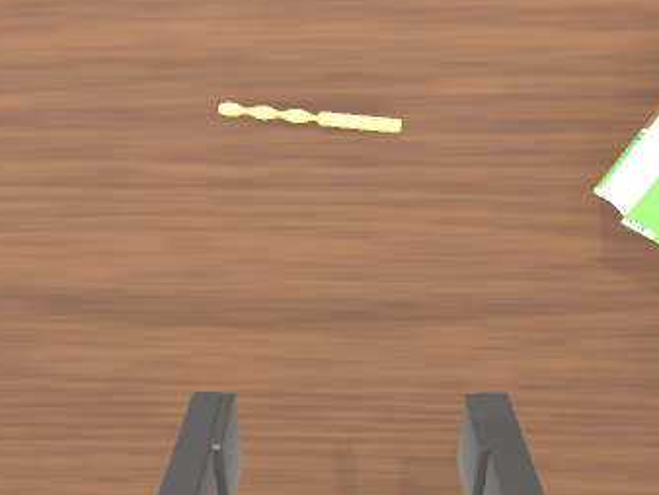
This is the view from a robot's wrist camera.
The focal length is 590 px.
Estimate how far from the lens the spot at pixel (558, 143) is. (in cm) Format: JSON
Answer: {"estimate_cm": 21.9}
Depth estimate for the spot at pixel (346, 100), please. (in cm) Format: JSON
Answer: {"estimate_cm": 21.5}
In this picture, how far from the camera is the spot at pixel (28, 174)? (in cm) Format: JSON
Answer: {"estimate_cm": 23.4}
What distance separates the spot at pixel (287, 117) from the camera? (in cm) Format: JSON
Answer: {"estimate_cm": 21.4}
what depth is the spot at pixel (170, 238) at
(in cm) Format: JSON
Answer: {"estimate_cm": 24.5}
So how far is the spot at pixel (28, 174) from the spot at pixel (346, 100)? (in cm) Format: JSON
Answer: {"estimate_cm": 12.9}
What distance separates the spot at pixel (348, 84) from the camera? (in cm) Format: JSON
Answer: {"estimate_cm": 21.2}
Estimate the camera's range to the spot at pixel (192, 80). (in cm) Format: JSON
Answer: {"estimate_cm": 21.4}
